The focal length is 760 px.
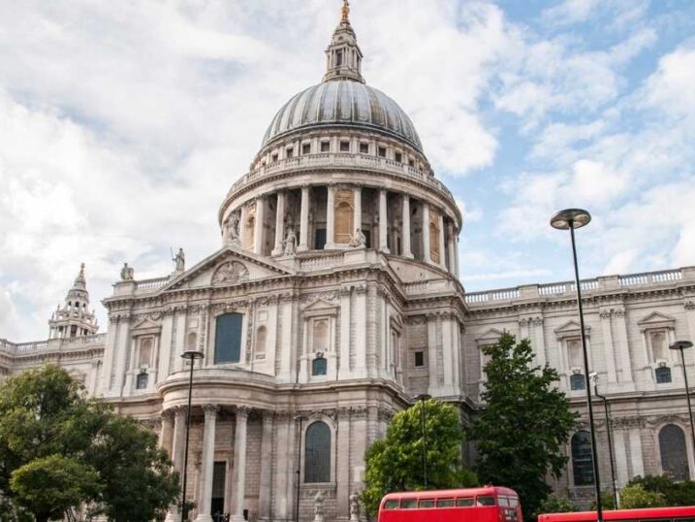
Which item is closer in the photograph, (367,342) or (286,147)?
(367,342)

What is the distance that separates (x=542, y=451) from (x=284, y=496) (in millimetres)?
15179

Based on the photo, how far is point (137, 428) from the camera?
1554 inches

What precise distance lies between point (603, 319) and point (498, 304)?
303 inches

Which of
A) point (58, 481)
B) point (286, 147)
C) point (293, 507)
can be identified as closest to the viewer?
point (58, 481)

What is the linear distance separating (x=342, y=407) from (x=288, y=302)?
322 inches

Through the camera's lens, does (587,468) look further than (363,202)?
No

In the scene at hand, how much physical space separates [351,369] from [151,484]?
46.5ft

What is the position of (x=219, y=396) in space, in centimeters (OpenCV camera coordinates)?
(-742, 785, 4473)

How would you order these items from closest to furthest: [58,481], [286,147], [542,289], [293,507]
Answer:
[58,481] < [293,507] < [542,289] < [286,147]

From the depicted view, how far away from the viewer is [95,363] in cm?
6566

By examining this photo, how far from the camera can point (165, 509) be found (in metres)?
39.5

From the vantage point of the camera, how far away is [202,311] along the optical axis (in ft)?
171

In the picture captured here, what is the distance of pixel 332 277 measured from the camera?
49.7m

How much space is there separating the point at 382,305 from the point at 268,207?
22379mm

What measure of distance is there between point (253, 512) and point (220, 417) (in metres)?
6.23

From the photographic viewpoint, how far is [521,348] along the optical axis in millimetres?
46625

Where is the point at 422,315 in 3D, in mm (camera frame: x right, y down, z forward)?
(5403, 3957, 55157)

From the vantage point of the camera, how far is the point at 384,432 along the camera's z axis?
1819 inches

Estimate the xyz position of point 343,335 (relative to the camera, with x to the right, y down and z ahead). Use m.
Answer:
(-0.24, 4.65, 48.07)

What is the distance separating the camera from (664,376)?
52264mm

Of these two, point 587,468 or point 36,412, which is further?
point 587,468

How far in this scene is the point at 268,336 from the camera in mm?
49805
